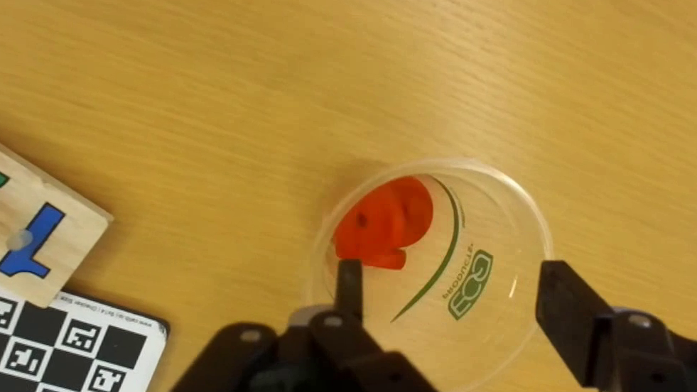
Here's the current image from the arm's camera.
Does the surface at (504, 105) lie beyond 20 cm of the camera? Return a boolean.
True
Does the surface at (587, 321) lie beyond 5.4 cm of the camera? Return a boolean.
True
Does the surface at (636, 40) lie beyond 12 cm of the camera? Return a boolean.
True
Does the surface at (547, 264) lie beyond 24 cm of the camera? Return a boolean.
False
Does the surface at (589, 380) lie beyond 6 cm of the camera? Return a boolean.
True
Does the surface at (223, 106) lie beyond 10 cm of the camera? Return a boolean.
True
